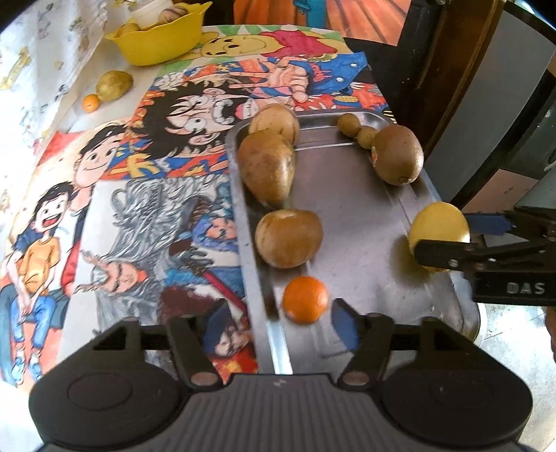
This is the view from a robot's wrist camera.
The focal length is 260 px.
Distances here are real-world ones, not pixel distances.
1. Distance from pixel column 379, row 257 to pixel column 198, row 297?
About 15.4 cm.
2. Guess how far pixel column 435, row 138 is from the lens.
About 78.2 cm.
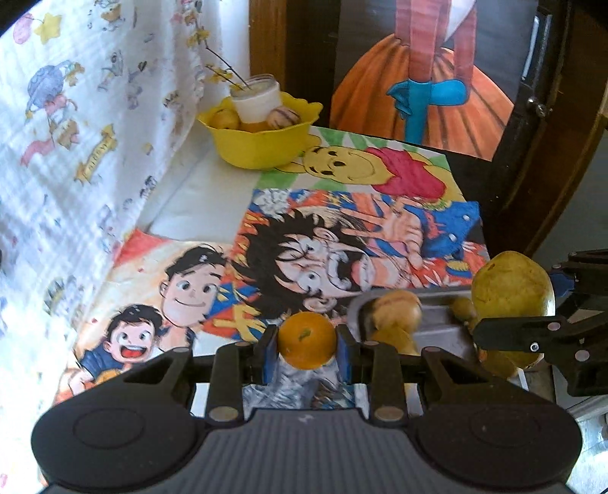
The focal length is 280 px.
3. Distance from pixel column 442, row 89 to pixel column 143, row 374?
About 91.5 cm.
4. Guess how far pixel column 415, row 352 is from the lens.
About 22.7 cm.
